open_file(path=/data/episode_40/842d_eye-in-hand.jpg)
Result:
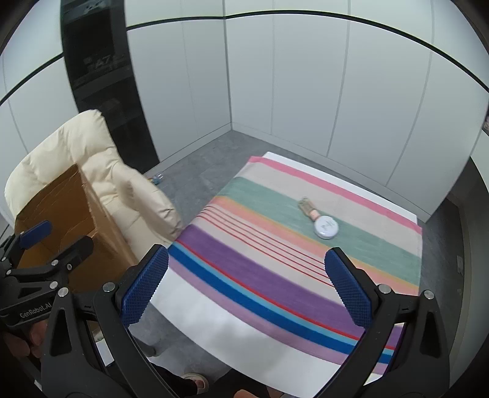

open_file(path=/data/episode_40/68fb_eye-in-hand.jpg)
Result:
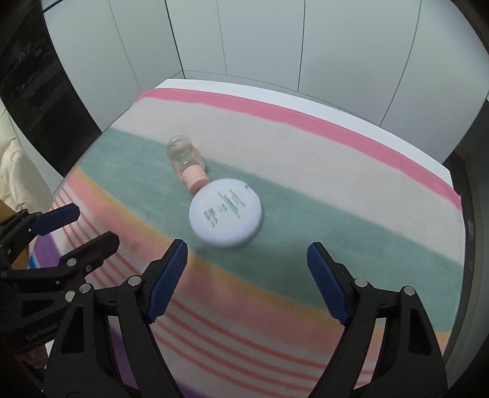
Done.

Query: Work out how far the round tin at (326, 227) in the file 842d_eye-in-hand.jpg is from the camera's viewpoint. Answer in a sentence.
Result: The round tin at (326, 227) in the file 842d_eye-in-hand.jpg sits about 0.38 meters away.
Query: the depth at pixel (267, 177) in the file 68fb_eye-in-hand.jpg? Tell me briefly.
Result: Somewhere near 0.17 meters.
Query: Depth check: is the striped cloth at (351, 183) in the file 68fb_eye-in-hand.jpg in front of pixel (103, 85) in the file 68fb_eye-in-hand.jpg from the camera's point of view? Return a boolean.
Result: True
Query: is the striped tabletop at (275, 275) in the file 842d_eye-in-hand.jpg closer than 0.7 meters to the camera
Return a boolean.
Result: True
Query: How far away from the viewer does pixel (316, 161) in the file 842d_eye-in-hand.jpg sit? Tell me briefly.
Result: 1.30 meters.
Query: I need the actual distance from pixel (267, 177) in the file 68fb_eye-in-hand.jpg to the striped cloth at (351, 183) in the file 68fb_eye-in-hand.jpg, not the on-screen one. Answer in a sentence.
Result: They're about 0.08 meters apart.
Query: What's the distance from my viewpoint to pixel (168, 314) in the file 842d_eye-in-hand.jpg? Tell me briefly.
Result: Looks like 0.28 meters.
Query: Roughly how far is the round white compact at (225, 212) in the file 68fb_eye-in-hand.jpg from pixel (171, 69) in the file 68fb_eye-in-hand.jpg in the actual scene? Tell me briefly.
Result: Around 1.41 meters.
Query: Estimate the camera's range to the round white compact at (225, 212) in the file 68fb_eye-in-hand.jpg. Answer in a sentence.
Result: That's 0.14 meters.
